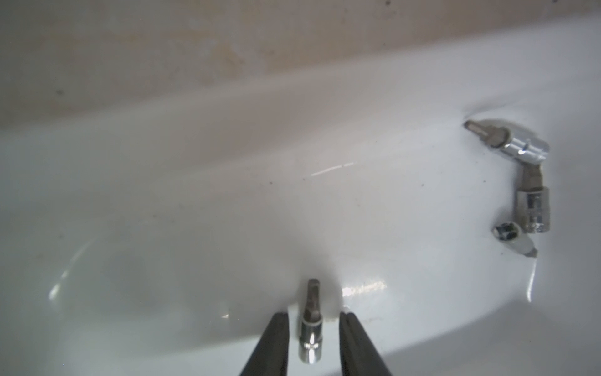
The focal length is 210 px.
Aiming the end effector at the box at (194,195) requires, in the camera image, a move up.
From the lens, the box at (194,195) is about 0.073 metres away.
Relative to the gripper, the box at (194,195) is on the left.
